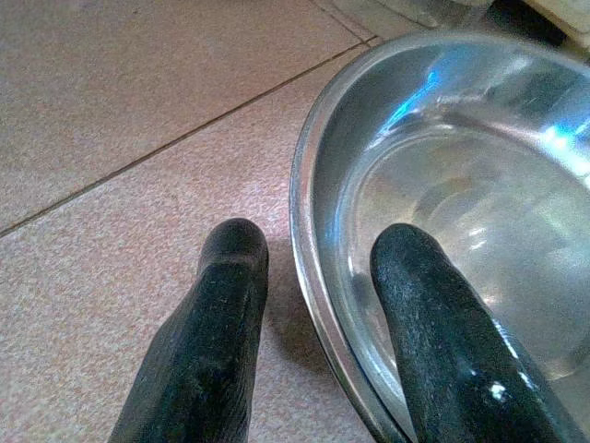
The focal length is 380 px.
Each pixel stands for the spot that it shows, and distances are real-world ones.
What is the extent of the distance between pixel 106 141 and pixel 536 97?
6.67 inches

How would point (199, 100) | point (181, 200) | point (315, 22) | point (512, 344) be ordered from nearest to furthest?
point (512, 344), point (181, 200), point (199, 100), point (315, 22)

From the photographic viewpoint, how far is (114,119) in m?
0.13

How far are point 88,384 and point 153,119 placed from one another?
0.09 m

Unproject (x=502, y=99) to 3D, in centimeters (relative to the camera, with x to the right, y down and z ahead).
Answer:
(8.7, -5.2, 15.7)

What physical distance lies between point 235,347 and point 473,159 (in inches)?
5.45

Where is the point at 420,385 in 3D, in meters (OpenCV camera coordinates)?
(0.022, 0.029, 0.066)

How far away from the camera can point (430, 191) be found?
14.9cm

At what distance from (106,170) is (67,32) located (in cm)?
6.8

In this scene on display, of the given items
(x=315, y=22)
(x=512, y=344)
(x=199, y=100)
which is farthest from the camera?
(x=315, y=22)

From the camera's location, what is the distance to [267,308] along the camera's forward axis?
0.359 feet

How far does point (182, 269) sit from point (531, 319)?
4.63 inches

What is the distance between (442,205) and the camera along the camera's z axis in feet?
0.48

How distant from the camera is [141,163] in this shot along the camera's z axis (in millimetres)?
124

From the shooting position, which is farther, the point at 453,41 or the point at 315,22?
the point at 315,22

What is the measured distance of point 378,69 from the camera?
12.8cm

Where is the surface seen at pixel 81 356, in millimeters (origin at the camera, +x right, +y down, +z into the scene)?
(-54, 34, 94)

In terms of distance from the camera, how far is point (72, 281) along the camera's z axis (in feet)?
0.33

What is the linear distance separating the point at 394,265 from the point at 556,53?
0.13 metres

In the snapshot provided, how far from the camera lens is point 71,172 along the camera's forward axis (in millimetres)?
117

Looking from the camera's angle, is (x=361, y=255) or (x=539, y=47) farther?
(x=539, y=47)

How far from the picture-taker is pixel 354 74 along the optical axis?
122mm

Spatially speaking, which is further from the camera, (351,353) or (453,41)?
(453,41)
